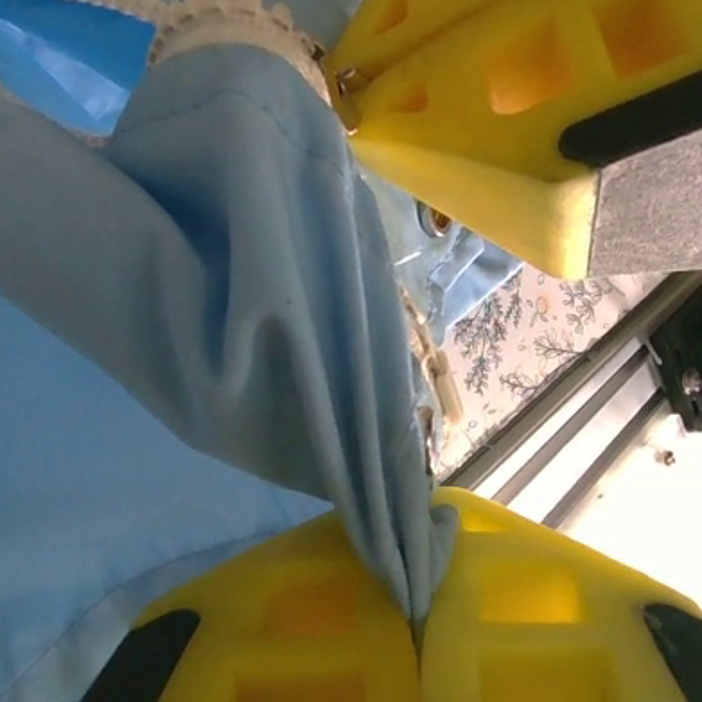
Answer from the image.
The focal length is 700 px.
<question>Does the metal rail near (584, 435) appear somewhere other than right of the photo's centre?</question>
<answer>No.</answer>
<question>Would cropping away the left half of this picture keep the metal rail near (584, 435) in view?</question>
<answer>Yes.</answer>
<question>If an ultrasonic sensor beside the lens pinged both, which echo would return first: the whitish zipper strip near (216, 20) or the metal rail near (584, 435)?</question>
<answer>The whitish zipper strip.</answer>
